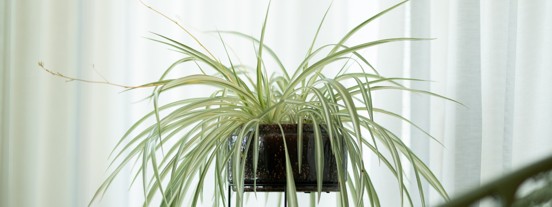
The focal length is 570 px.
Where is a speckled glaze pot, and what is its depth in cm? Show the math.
Position in the image: (277, 160)
Edges: (230, 160), (346, 163)
Size in the image = sqrt((346 - 230)^2 + (163 - 160)^2) = 116 px
True size ≈ 19.5 cm
Distance = focal length * true size / size in the image = 570 * 19.5 / 116 = 95.8 cm
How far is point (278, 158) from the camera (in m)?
0.96
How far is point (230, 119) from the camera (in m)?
1.03
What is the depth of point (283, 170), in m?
0.95
